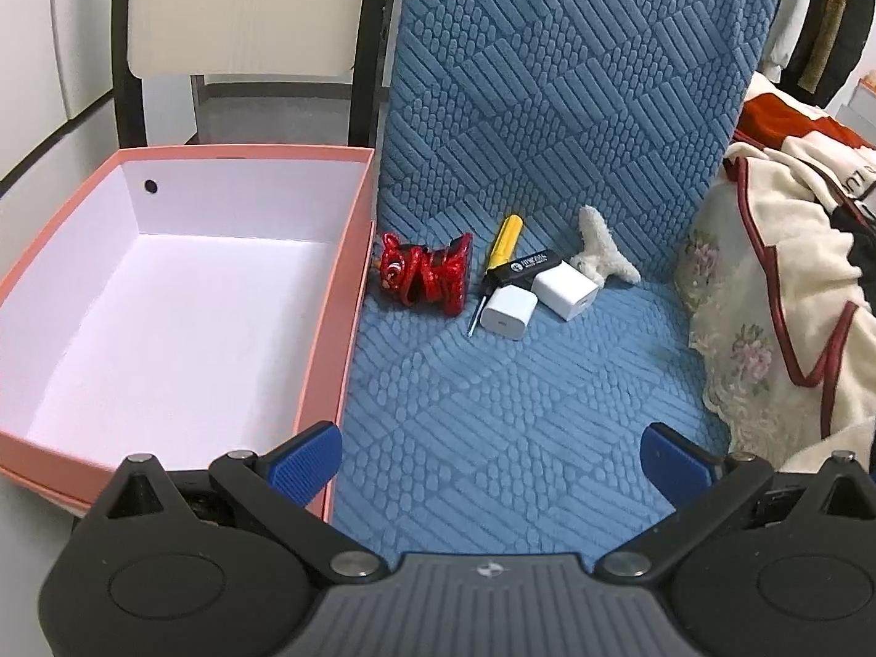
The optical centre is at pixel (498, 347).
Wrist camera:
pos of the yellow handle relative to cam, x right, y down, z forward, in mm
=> (11, -77, 491)
